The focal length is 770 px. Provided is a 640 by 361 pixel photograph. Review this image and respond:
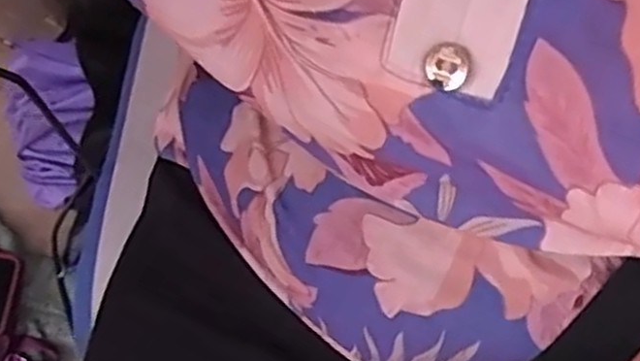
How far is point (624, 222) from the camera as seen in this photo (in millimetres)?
218

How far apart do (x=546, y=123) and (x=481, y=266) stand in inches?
3.53

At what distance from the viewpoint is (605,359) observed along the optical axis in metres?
0.290

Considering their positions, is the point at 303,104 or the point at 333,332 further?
the point at 333,332

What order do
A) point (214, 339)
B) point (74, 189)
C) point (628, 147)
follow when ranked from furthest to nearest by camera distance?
point (74, 189) → point (214, 339) → point (628, 147)

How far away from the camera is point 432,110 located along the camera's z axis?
0.219m

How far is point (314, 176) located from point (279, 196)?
17 mm

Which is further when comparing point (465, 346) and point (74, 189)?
point (74, 189)

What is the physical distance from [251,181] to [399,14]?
12.5 cm

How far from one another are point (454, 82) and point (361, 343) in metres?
0.155

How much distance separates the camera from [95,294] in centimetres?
49.4

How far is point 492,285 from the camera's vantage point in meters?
0.283

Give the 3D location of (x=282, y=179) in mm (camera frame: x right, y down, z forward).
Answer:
(-15, 0, 310)

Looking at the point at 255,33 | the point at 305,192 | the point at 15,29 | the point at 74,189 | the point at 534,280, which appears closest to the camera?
the point at 255,33

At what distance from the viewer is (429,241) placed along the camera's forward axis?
286 mm

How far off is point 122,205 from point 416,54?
1.134 ft

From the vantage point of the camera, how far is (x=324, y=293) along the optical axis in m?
0.313

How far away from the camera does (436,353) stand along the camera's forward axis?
0.313m

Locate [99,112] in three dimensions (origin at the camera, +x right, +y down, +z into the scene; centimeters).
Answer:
(-21.6, -6.5, 77.8)

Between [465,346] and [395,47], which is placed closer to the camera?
[395,47]

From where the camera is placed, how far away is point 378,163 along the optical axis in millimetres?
267

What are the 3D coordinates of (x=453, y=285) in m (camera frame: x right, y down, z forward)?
(0.051, 0.040, 0.288)
